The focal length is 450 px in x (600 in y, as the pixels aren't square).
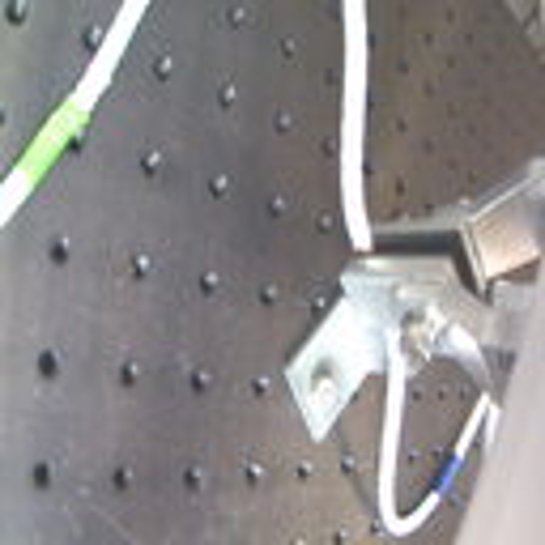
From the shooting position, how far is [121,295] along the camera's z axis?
122 millimetres

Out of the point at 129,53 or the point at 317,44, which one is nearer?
the point at 129,53

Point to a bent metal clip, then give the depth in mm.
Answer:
(351, 351), 174 mm

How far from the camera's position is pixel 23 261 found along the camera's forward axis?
10.6 centimetres

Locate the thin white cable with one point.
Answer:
(347, 159)

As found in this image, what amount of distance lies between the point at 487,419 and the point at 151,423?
209mm

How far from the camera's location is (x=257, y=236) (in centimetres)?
15.0

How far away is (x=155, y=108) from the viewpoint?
12.9 centimetres

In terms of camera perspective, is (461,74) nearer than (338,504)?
No

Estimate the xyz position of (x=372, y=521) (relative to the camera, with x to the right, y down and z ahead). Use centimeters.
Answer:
(4.5, 8.1, 18.5)

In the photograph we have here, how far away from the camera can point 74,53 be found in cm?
11.4

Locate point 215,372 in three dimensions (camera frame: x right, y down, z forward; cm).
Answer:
(-1.7, 2.3, 14.0)

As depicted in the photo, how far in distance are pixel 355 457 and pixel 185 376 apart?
8.2 centimetres

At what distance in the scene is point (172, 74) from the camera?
0.132 meters

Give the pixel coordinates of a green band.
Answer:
[48, 146]

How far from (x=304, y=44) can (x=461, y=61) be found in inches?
5.02

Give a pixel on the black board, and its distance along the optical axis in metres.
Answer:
[151, 321], 0.127 metres

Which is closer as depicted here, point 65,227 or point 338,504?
point 65,227

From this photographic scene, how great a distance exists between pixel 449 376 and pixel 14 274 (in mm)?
202

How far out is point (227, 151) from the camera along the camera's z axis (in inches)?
5.67

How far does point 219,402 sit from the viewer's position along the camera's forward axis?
14.1 centimetres

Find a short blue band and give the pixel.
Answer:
(449,474)
